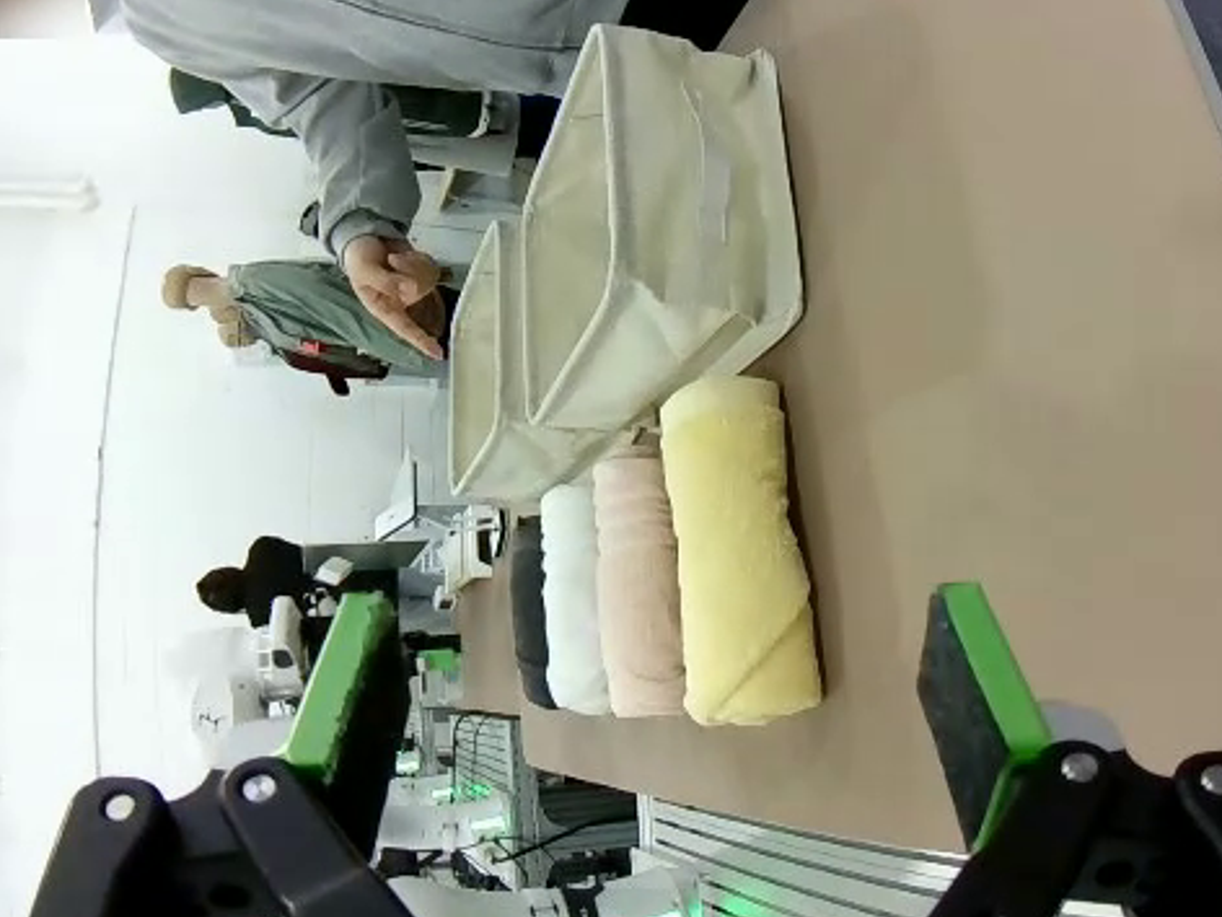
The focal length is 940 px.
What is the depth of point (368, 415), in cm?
511.5
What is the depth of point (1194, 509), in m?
0.308
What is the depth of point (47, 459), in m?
4.258
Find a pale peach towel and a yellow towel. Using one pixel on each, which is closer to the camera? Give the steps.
Pale peach towel: at (630, 490), depth ≈ 72.5 cm
Yellow towel: at (744, 584), depth ≈ 53.8 cm
Compare the depths: 53.8 < 72.5
Closer to the camera: yellow towel
